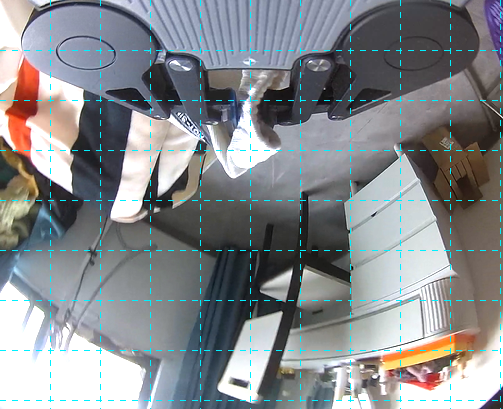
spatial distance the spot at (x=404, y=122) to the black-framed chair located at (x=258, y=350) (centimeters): 106
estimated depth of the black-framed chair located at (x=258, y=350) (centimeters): 71
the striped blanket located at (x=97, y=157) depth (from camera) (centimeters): 27
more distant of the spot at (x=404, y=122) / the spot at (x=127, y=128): spot at (x=404, y=122)
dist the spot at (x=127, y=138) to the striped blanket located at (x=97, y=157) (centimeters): 7
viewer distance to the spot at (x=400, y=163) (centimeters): 77
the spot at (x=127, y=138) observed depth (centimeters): 25
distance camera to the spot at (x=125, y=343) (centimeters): 100
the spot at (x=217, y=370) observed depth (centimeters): 107
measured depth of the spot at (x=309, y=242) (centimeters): 143
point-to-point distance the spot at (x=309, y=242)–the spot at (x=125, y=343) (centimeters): 130
